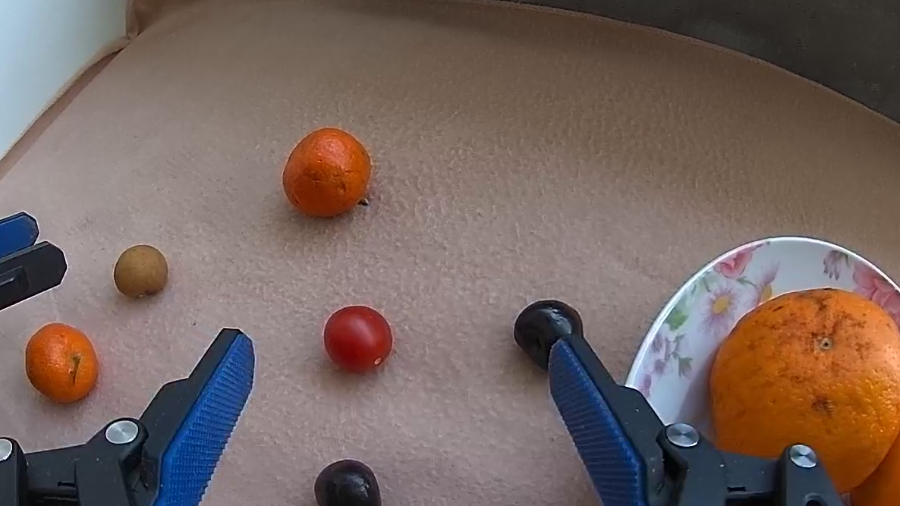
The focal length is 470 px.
If I tell a helper to swap the cherry tomato located at column 358, row 337 with the large orange located at column 784, row 358, in which direction would they carry the large orange located at column 784, row 358 across the image, right or left?
Left

Looking at the front of a transparency of this image, is the large orange located at column 784, row 358 on the left or right of the cherry tomato located at column 358, row 337?
Right

Does reaching the cherry tomato located at column 358, row 337 with the camera take a longer move than reaching the large orange located at column 784, row 358?
Yes

